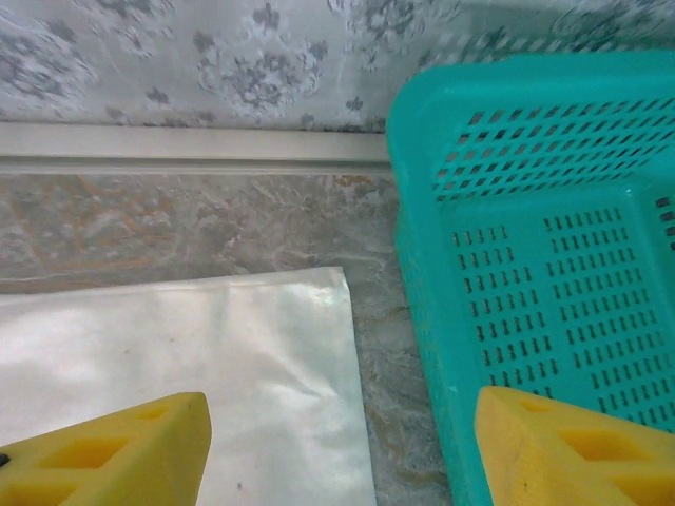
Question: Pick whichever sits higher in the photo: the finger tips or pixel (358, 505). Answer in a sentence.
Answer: In the photo, the finger tips appear higher than pixel (358, 505).

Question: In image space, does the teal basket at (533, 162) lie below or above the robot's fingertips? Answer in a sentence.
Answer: The teal basket at (533, 162) appears above the robot's fingertips in the 2D image.

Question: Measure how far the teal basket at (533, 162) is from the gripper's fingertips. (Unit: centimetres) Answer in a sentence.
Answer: From the fingertips, the distance to the teal basket at (533, 162) comes to 20.1 cm.

